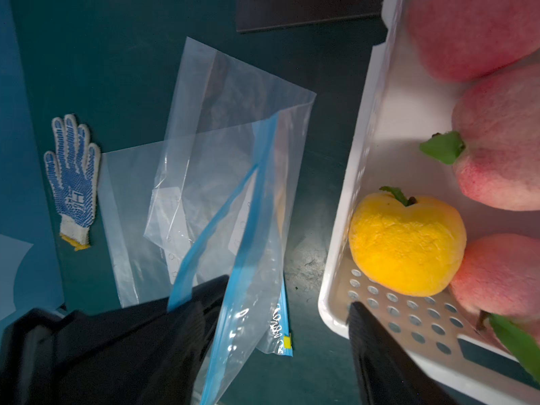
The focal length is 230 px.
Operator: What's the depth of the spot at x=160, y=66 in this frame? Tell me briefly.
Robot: Roughly 284 mm.
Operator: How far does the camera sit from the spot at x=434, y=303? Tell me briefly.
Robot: Roughly 190 mm from the viewpoint.
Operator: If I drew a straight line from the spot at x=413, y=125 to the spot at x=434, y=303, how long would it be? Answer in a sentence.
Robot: My estimate is 139 mm.
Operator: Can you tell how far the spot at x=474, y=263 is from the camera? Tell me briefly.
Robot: Around 155 mm.
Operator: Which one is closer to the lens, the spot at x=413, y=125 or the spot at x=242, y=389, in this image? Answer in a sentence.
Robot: I'd say the spot at x=413, y=125.
